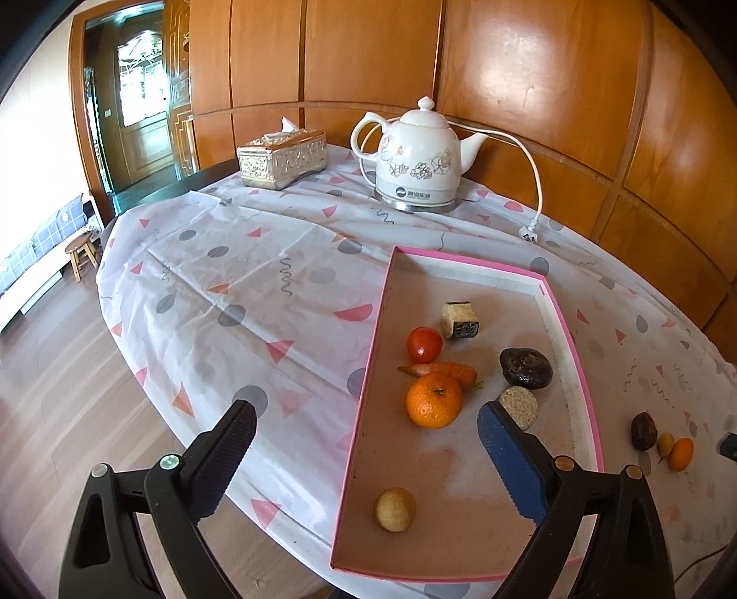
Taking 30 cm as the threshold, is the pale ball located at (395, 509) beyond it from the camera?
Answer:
no
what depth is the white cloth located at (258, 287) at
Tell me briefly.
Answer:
29.7 cm.
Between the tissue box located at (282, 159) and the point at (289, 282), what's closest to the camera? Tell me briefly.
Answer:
Going with the point at (289, 282).
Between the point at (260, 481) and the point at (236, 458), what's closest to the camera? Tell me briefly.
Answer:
Closer: the point at (236, 458)
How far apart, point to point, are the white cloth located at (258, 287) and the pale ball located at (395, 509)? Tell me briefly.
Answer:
Around 25.6 cm, point to point.
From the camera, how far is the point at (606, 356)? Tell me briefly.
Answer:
25.4 cm.
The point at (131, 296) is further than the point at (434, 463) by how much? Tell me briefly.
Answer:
Around 10.9 cm, I think.
